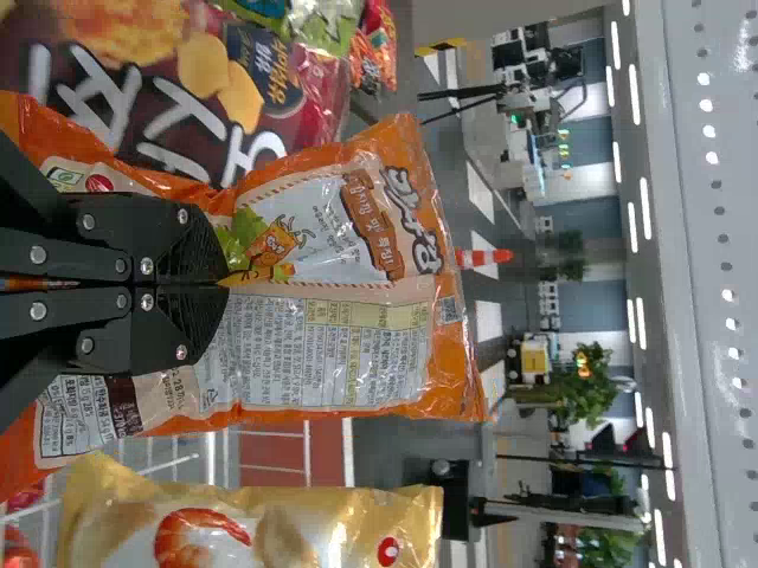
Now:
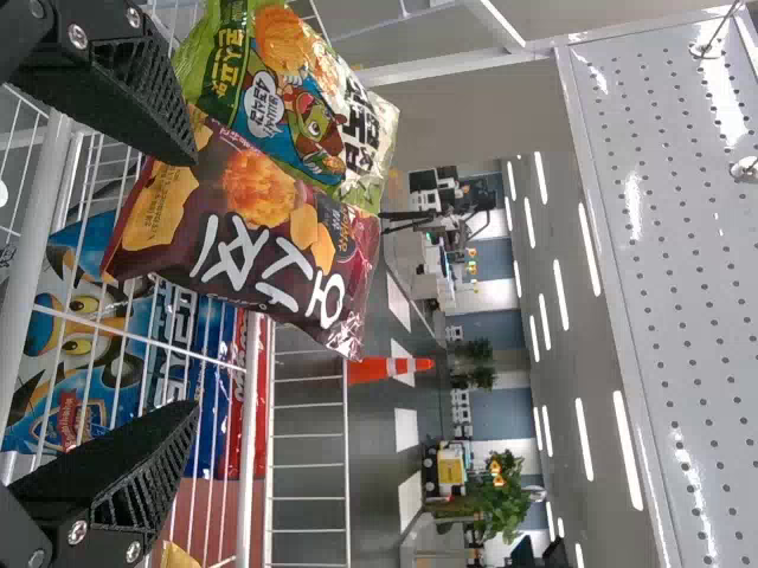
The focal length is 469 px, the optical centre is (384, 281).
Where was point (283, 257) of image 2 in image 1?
[171, 108]
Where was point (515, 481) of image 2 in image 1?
[602, 371]
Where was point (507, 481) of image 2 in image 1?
[593, 371]
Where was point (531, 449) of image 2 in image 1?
[622, 341]
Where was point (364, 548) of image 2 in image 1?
[444, 428]
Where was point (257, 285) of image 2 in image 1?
[140, 147]
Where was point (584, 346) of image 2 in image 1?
hidden
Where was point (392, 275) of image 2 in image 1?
[473, 163]
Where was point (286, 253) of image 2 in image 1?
[174, 102]
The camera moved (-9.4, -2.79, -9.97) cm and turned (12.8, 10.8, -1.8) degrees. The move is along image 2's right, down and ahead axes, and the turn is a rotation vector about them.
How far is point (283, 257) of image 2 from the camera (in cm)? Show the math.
In image 1: (171, 108)
Lens distortion: small
With the camera's turn undone = (171, 108) rotated by (-12.8, -10.8, 1.8) degrees = (75, 200)
Disparity in x = 75 - 283 = -208 px
Pixels from centre = 75 - 384 = -309 px
Depth = (focal length * move right - pixels from centre * move ahead) / disparity = (469 * (-9.4) - (-309) * (-9.97)) / (-208) = (-4408.6 - 3080.73) / (-208) = -7489.33 / (-208) = 36.0 cm
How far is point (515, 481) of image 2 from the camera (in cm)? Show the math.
In image 1: (602, 371)
Lens distortion: small
With the camera's turn undone = (602, 371) rotated by (-12.8, -10.8, 1.8) degrees = (508, 482)
Disparity in x = 508 - 515 = -7 px, too small to triangulate
Estimated depth ~ 596.7 cm
